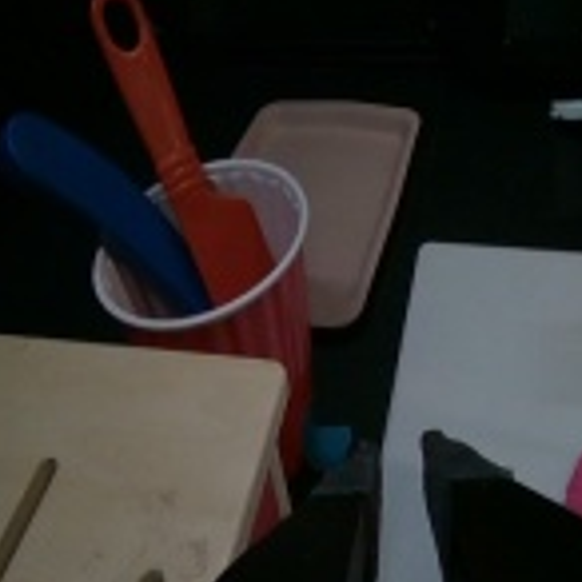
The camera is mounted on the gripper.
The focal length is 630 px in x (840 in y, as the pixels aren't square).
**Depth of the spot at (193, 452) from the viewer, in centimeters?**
approx. 21.0 cm

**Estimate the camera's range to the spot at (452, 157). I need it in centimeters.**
approx. 48.4 cm

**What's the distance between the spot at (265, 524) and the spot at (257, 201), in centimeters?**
approx. 13.5 cm

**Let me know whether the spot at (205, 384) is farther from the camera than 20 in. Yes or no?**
no

